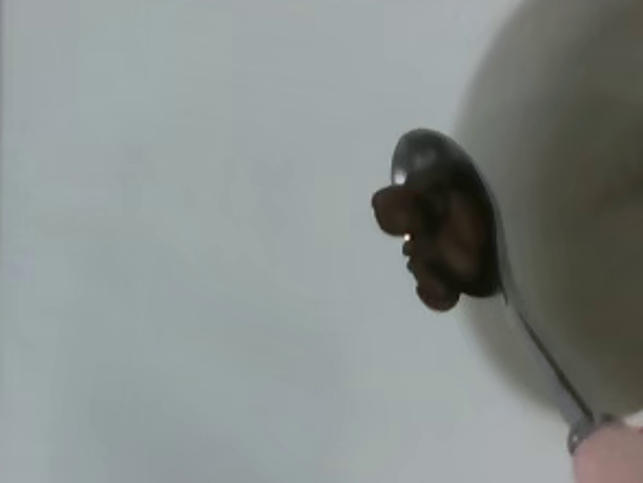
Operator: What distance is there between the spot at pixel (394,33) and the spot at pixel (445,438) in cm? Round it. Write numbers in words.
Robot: thirteen centimetres
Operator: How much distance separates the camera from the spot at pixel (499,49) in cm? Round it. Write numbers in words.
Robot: twenty-five centimetres
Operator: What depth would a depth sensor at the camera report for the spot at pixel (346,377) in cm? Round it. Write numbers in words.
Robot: forty-six centimetres
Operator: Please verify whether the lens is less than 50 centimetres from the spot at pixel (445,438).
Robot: yep
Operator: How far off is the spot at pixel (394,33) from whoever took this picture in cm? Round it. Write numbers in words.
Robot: forty-three centimetres
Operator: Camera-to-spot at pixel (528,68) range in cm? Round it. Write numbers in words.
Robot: twenty-five centimetres
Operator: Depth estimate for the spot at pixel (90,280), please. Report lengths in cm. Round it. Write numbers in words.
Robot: sixty-eight centimetres
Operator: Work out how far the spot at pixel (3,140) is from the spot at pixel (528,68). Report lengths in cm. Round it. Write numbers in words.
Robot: sixty centimetres
